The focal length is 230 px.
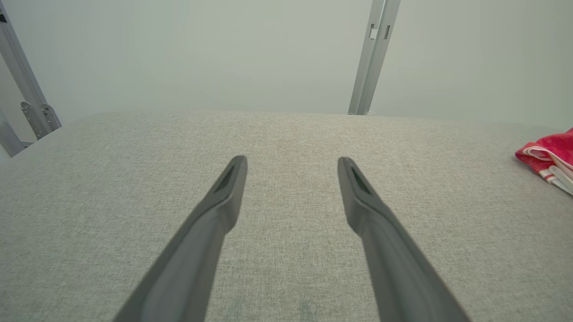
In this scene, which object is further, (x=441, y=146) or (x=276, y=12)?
(x=276, y=12)

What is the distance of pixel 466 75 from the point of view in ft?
2.232

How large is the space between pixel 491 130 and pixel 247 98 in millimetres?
602

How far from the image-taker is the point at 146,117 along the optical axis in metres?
0.383

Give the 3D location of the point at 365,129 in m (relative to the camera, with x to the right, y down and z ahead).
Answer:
(0.133, -0.054, 0.380)

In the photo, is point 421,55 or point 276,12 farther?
point 421,55

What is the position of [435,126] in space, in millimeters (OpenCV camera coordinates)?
(276, -64, 416)

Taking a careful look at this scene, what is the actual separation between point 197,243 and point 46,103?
99.5cm

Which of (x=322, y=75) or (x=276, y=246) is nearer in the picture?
(x=276, y=246)

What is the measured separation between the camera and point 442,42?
0.621 m

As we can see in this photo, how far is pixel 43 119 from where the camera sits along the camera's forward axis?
0.697 metres

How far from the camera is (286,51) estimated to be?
2.046 feet

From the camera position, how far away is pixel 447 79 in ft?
2.260

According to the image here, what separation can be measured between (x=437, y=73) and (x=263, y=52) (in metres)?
0.530

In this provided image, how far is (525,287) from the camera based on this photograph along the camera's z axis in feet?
0.590

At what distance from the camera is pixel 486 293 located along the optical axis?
6.93 inches

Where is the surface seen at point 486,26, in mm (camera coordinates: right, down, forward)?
(558, -374, 595)

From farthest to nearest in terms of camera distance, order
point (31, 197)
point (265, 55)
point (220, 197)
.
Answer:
point (265, 55) → point (31, 197) → point (220, 197)

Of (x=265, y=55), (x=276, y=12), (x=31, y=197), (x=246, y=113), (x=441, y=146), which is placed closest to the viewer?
(x=31, y=197)

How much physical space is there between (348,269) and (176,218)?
0.158 metres

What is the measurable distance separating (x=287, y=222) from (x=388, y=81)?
65.1 cm

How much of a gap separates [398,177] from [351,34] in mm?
493

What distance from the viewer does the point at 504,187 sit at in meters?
0.273
